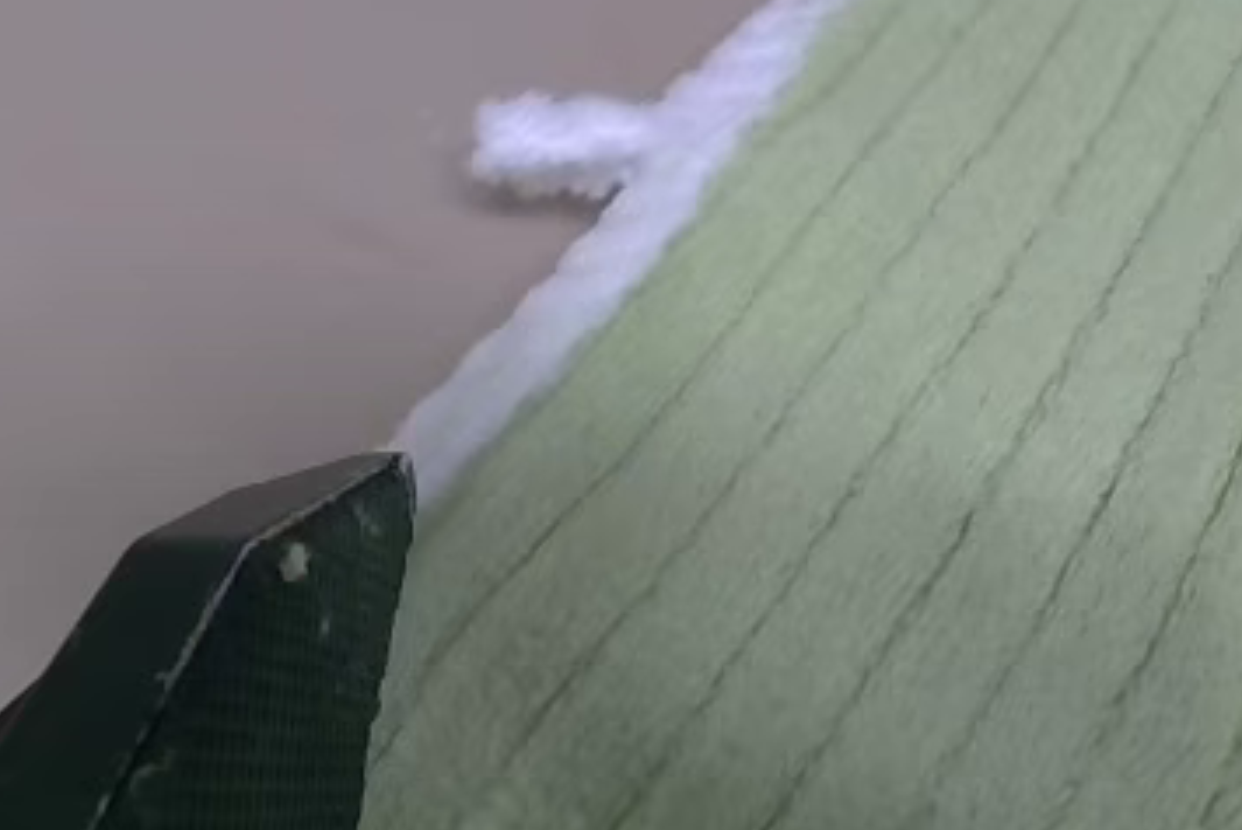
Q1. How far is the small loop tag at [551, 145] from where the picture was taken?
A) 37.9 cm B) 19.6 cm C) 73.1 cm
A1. B

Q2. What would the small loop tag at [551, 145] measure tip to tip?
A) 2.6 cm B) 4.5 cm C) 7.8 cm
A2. A

